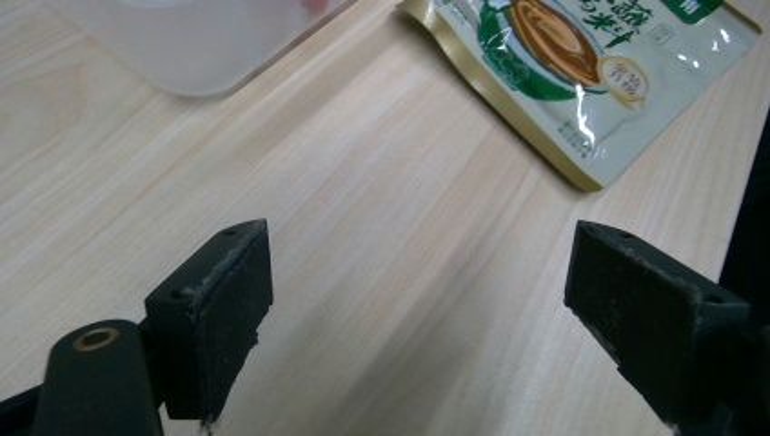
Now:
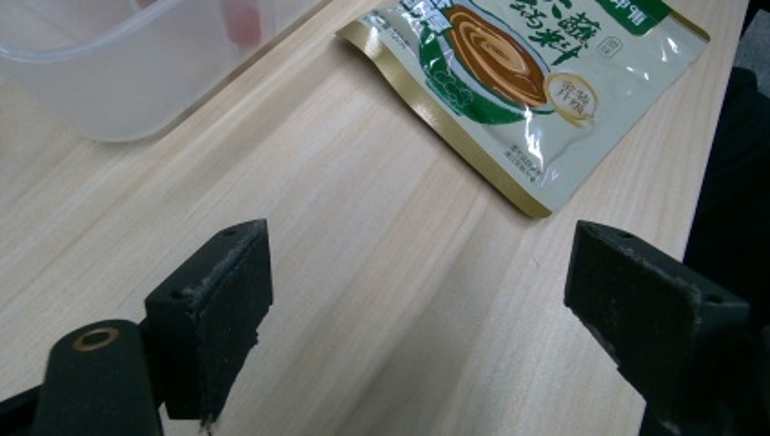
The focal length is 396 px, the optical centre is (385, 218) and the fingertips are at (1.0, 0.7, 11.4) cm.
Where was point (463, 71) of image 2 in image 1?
[521, 48]
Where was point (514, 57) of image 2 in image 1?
[569, 37]
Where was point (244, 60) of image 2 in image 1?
[308, 28]
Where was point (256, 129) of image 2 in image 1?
[319, 94]
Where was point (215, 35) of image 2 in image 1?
[288, 1]
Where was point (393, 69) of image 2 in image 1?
[452, 43]
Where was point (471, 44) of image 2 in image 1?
[529, 23]
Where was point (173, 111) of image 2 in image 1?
[242, 71]
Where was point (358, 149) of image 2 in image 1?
[416, 118]
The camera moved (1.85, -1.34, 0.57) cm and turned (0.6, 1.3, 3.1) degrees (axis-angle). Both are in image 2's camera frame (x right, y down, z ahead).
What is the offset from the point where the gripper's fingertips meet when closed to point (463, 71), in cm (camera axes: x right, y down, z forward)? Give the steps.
Match in image 1: (521, 48)
Lens distortion: small
With the camera's turn undone = (521, 48) rotated by (-0.6, -1.3, -3.1) degrees = (501, 47)
Shift in x = 501 - 463 = 38 px
Pixels from centre = 501 - 385 = 116 px
Depth = (focal length * move right - pixels from centre * move ahead) / shift = (396 * 1.85 - 116 * 0.57) / 38 = (732.6 - 66.12) / 38 = 666.48 / 38 = 17.5 cm
Right of the camera = (x - centre x) * depth / focal length = (463 - 385) * 17.5 / 396 = 3.4 cm
Down from the camera = (y - centre y) * depth / focal length = (71 - 218) * 17.5 / 396 = -6.5 cm
From the fingertips = (right, down, depth) - fingertips = (3.4, -6.5, 17.5) - (1.0, 0.7, 11.4) = (2.4, -7.2, 6.1) cm
If I closed now, would that point be between the fingertips? no
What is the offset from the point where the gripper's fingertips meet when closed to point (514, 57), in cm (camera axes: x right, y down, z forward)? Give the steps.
Match in image 1: (569, 37)
Lens distortion: small
With the camera's turn undone = (569, 37) rotated by (-0.6, -1.3, -3.1) degrees = (548, 34)
Shift in x = 548 - 514 = 34 px
Pixels from centre = 548 - 385 = 163 px
Depth = (focal length * move right - pixels from centre * move ahead) / shift = (396 * 1.85 - 163 * 0.57) / 34 = (732.6 - 92.91) / 34 = 639.69 / 34 = 18.8 cm
Right of the camera = (x - centre x) * depth / focal length = (514 - 385) * 18.8 / 396 = 6.1 cm
Down from the camera = (y - centre y) * depth / focal length = (57 - 218) * 18.8 / 396 = -7.6 cm
From the fingertips = (right, down, depth) - fingertips = (6.1, -7.6, 18.8) - (1.0, 0.7, 11.4) = (5.1, -8.3, 7.4) cm
If I closed now, would that point be between the fingertips? no
